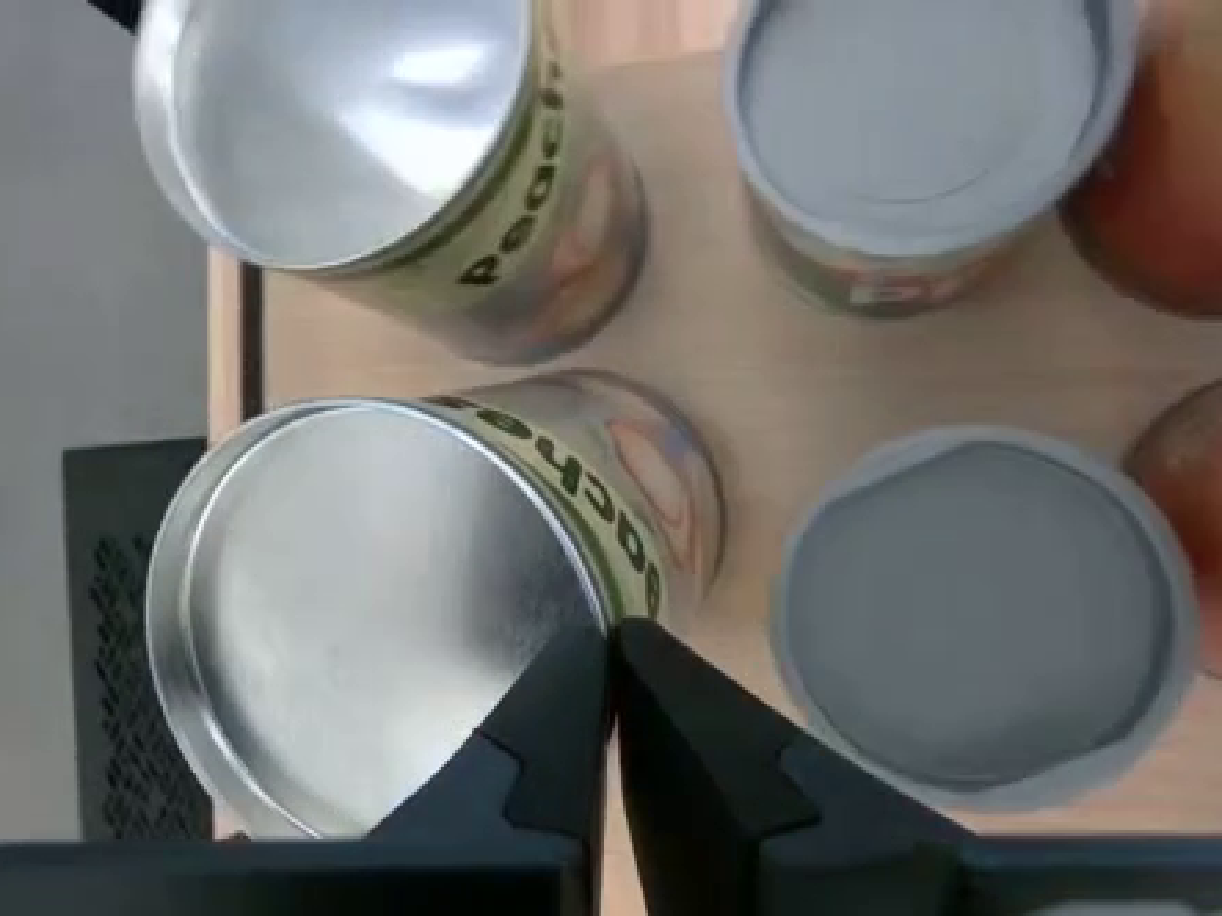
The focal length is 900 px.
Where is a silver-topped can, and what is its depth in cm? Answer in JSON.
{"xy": [922, 111], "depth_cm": 15.4}
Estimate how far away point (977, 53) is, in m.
0.15
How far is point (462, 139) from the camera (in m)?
0.13
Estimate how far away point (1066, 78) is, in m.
0.15
